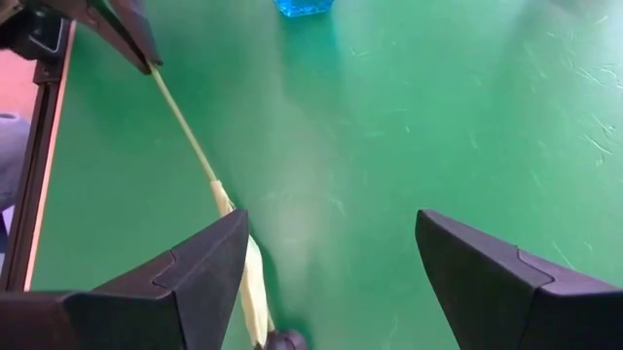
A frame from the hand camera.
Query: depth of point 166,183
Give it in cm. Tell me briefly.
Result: The distance between the lens and point 166,183 is 25.2 cm.
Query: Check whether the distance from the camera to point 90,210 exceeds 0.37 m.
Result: no
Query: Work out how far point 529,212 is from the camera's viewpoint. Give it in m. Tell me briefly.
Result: Seen from the camera, point 529,212 lies at a depth of 0.226 m.
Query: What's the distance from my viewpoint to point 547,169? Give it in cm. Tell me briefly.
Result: Point 547,169 appears at a camera distance of 23.3 cm.
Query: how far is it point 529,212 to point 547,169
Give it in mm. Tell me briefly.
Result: The direct distance between point 529,212 and point 547,169 works out to 37 mm.
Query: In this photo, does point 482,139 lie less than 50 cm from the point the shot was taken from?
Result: yes
